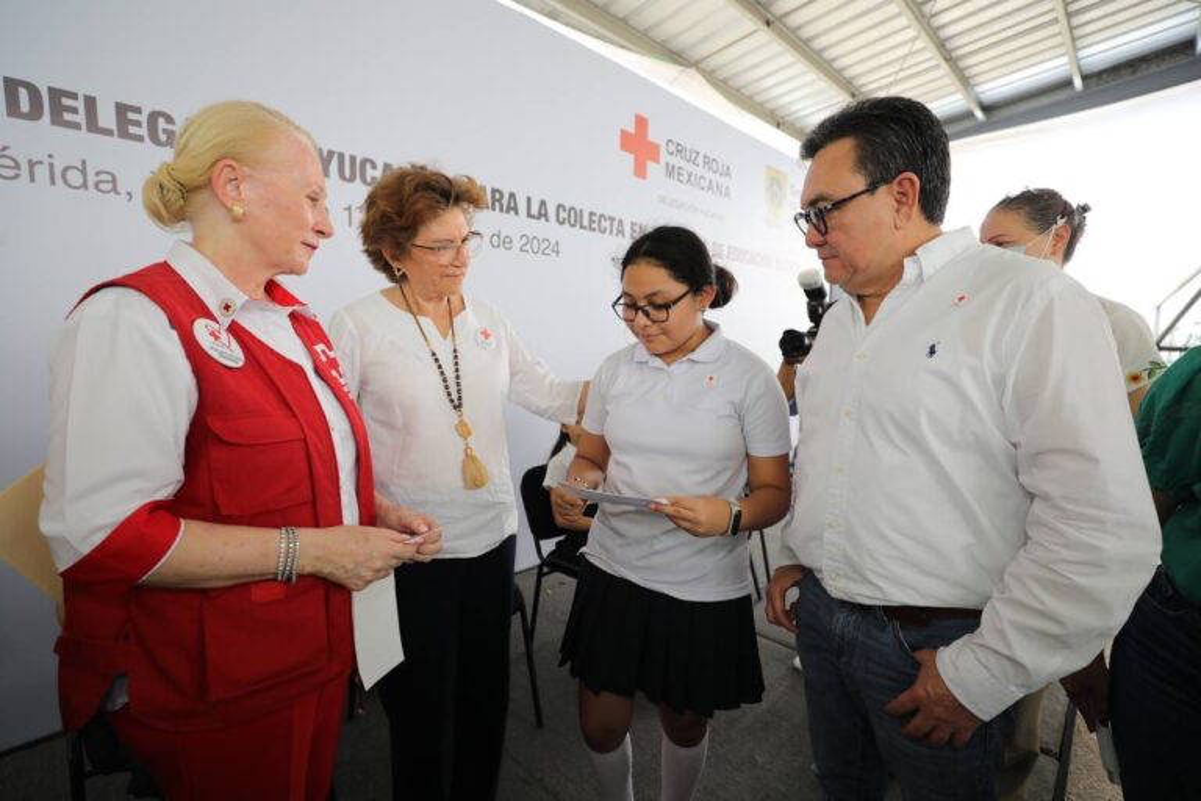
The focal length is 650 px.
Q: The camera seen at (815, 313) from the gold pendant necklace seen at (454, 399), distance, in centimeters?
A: 117.9 cm
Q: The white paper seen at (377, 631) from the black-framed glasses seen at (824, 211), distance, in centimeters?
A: 81.2 cm
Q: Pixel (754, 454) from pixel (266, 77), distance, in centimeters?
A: 144.4 cm
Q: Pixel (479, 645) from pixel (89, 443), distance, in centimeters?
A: 70.7 cm
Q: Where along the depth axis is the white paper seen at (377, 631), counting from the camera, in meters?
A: 0.864 m
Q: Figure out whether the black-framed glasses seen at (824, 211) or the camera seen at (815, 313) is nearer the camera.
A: the black-framed glasses
